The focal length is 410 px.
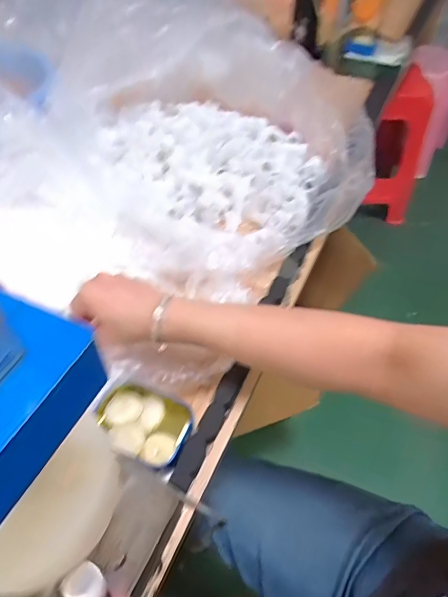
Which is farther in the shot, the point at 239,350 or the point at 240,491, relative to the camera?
the point at 240,491

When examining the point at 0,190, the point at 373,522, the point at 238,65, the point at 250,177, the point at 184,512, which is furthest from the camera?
the point at 238,65

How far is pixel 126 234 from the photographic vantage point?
0.599 m

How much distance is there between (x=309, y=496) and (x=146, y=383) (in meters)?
0.265

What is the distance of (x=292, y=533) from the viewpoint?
1.595ft

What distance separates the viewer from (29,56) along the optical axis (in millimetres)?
726

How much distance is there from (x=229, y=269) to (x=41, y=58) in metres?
0.559

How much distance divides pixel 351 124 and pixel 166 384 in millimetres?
561

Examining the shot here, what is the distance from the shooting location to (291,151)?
0.693m

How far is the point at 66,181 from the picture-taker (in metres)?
0.571

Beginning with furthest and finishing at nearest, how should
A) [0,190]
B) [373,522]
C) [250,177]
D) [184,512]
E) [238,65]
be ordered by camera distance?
1. [238,65]
2. [250,177]
3. [0,190]
4. [373,522]
5. [184,512]

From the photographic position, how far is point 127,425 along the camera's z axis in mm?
408

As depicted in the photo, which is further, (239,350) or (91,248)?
(91,248)

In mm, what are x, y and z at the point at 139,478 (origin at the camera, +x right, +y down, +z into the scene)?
(-73, 156, 356)

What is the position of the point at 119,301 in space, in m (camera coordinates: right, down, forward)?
(-0.103, 0.003, 0.405)

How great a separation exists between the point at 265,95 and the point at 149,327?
0.564 meters

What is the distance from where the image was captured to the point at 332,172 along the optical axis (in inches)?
25.61

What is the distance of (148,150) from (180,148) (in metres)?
0.051

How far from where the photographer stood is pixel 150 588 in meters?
0.330

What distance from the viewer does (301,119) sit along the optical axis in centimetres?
75.6

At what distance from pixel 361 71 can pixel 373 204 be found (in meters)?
0.722

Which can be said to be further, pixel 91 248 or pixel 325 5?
pixel 325 5

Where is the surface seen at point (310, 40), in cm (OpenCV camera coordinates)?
(26.1, -77.8, 124.1)
